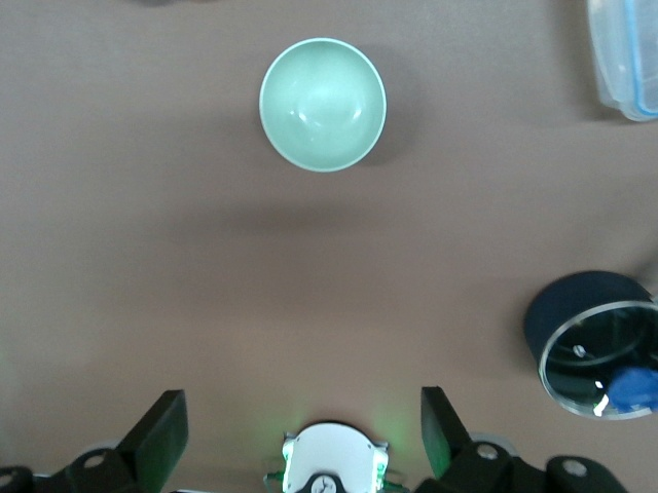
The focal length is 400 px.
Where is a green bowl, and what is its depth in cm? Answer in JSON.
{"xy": [323, 97], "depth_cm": 46.0}
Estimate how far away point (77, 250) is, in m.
0.605
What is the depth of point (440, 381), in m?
0.617
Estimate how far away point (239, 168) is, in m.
0.516
